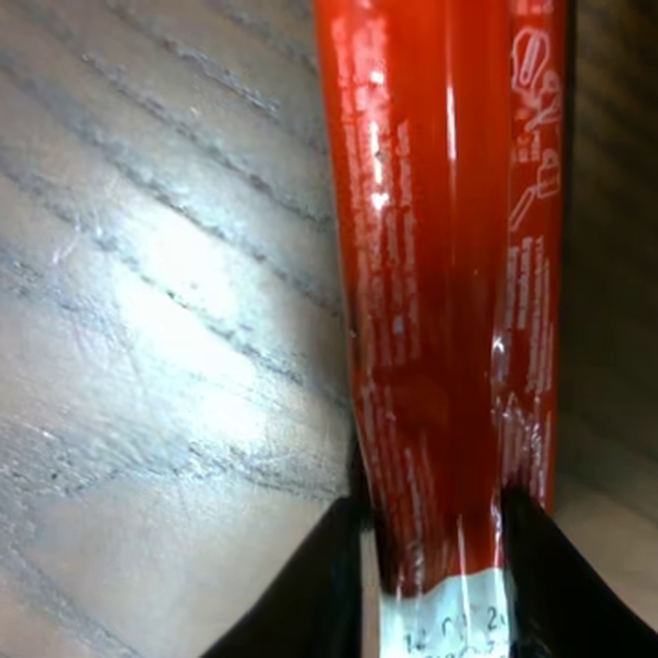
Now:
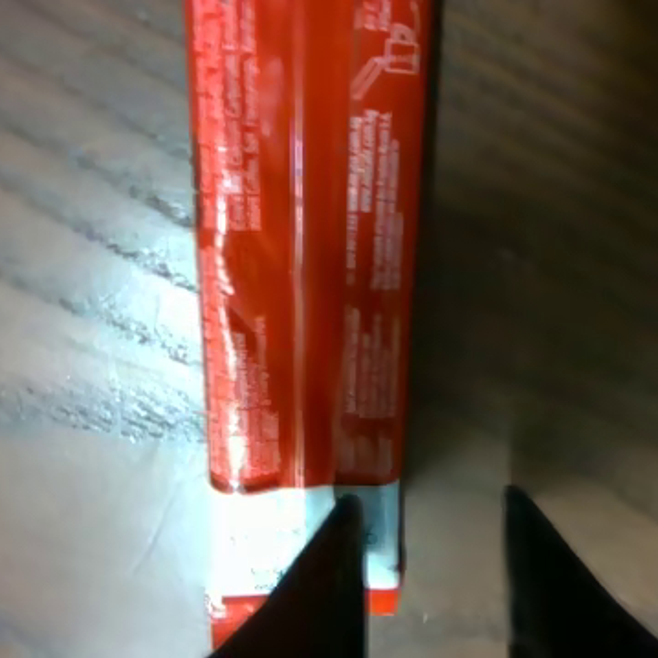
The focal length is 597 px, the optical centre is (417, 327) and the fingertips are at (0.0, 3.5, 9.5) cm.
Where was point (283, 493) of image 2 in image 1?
[450, 582]
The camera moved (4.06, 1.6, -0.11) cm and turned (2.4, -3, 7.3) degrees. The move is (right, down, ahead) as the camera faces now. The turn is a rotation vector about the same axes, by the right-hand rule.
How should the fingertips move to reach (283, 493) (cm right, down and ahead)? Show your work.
In image 1: (450, 582)
Lens distortion: small
Corrected for the turn = (450, 582) rotated by (-2.4, 3, -7.3) degrees = (517, 605)
Shift in x = 517 - 283 = 234 px
Pixels from centre = 517 - 417 = 100 px
Depth = (focal length × move right - pixels from centre × move ahead) / shift = (597 × 4.06 - 100 × (-0.11)) / 234 = (2423.82 - (-11)) / 234 = 2434.82 / 234 = 10.4 cm
Right of the camera = (x - centre x) × depth / focal length = (283 - 417) × 10.4 / 597 = -2.3 cm
Down from the camera = (y - centre y) × depth / focal length = (493 - 327) × 10.4 / 597 = 2.9 cm
From the fingertips = (right, down, depth) - fingertips = (-2.3, 2.9, 10.4) - (0.0, 3.5, 9.5) = (-2.3, -0.6, 0.9) cm
Between the fingers? maybe
